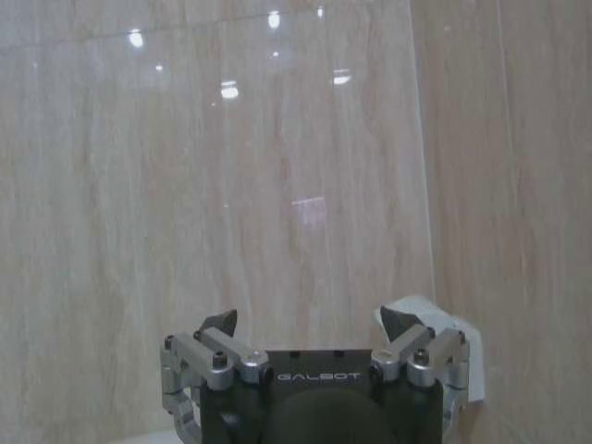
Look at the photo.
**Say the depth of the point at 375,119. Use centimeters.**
That's 65.7 cm.

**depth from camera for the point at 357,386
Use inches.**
5.1 in, roughly.

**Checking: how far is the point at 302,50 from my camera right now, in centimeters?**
65.1 cm, roughly.

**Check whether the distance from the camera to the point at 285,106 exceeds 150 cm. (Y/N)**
N

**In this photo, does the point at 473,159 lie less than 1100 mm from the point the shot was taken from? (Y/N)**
Y

